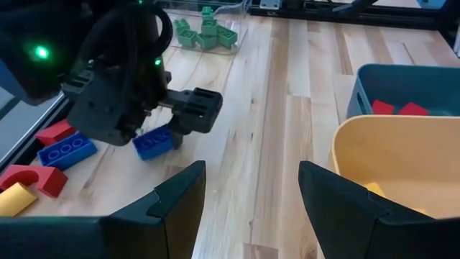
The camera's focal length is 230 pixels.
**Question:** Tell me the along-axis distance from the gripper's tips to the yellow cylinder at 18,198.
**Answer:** I'd say 13.3 centimetres.

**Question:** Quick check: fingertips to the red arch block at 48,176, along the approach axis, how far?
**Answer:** Around 15.1 centimetres to go.

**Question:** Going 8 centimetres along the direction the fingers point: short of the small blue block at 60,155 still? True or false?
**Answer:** True.

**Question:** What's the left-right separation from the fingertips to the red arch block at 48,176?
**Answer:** 23.8 centimetres to the left.

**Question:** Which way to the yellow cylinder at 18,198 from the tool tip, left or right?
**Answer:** left

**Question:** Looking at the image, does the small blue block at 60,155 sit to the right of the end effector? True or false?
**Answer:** False.

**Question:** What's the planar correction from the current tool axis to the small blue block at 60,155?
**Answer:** The gripper should go 24.9 centimetres to the left and 8.4 centimetres down.

